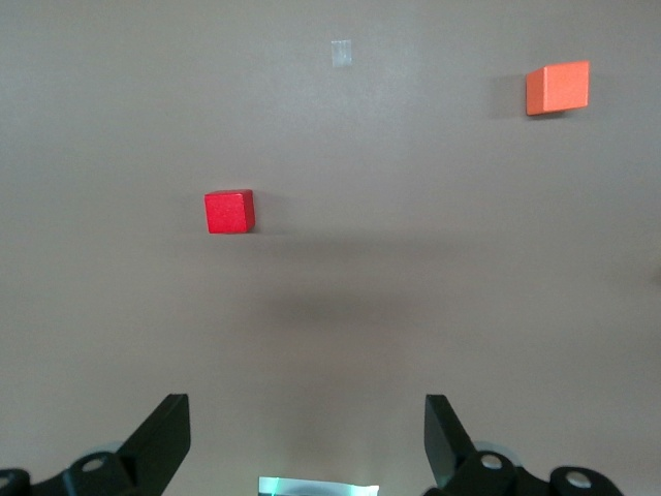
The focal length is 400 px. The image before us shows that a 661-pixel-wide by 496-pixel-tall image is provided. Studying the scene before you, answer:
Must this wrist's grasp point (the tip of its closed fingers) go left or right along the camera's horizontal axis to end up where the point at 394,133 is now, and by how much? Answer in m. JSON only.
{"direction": "right", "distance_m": 0.087}

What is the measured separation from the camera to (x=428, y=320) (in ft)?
1.873

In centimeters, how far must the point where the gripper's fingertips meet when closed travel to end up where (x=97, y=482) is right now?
8.3

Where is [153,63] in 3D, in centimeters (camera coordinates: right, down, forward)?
(-22.6, -23.7, 49.7)

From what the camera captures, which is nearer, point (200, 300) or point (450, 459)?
point (450, 459)

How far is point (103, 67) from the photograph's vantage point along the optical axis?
1.639ft

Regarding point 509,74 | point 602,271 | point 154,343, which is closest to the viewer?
point 509,74

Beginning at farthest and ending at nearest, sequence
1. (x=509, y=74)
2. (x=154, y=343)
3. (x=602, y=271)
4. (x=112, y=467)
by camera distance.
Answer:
1. (x=154, y=343)
2. (x=602, y=271)
3. (x=509, y=74)
4. (x=112, y=467)

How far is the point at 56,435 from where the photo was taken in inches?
25.23

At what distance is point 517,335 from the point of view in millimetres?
573

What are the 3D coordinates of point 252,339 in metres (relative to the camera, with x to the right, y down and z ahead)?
(-0.119, 0.128, 0.587)

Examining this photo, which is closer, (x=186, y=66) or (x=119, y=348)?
(x=186, y=66)

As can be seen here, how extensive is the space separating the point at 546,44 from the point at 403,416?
21.31 inches

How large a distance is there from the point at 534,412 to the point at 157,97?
69.6 centimetres

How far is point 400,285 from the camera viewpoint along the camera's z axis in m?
0.559

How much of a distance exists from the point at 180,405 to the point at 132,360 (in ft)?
1.754

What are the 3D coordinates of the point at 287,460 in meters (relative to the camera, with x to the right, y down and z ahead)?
(-0.074, 0.334, 0.639)

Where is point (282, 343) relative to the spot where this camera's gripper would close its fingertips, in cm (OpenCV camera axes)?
(-6.5, 7.1, 42.3)

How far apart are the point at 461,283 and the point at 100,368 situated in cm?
55.3

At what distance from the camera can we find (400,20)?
47.7 centimetres

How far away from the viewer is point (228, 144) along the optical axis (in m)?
0.519

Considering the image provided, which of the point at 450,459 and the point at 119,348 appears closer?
the point at 450,459

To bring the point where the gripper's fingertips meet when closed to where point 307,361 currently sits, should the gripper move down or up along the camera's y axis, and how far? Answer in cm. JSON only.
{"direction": "down", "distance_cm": 9.9}

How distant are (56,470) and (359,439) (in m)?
0.507

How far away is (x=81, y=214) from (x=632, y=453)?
892 millimetres

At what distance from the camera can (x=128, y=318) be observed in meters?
0.585

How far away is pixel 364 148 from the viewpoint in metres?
0.515
